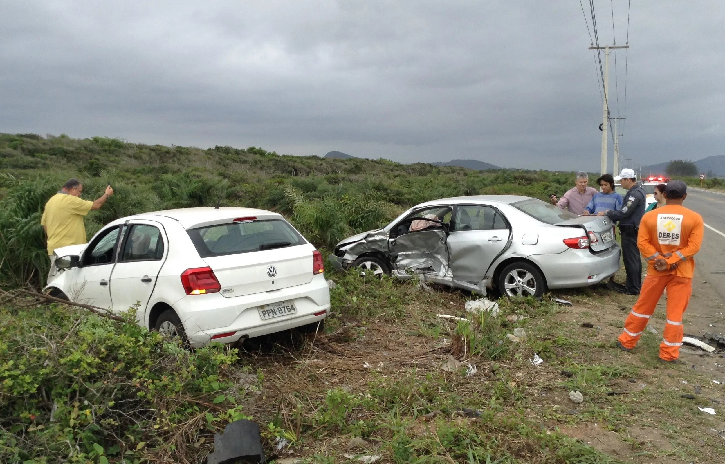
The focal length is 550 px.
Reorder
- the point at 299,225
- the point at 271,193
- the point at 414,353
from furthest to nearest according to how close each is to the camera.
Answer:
the point at 271,193
the point at 299,225
the point at 414,353

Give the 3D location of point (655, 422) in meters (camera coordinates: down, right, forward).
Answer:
(1.40, 2.14, 4.01)

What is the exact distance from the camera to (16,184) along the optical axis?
31.2 ft

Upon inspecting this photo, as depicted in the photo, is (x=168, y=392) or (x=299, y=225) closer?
(x=168, y=392)

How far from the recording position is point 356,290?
7.88 m

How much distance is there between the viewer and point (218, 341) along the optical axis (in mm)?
4898

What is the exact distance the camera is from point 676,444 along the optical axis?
3.69 m

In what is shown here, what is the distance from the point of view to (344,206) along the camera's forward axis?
12.9 m

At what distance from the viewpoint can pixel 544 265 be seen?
7.25 m

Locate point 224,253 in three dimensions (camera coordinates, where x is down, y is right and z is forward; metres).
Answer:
(0.21, -1.32, 5.23)

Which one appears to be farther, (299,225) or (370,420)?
(299,225)

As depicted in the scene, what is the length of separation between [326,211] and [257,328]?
20.4ft

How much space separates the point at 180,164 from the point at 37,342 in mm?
33650

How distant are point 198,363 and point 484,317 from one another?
120 inches

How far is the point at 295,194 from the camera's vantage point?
1363cm

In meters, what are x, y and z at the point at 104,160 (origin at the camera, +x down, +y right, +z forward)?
(-4.47, -16.01, 34.06)

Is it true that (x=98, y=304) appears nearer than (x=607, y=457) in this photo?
No

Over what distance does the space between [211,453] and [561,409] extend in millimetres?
2630

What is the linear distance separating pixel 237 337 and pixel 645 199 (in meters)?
6.24

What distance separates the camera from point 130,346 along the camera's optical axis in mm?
3850

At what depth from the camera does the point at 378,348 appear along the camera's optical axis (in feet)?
19.3

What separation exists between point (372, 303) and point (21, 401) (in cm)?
452

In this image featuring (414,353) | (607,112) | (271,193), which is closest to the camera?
(414,353)
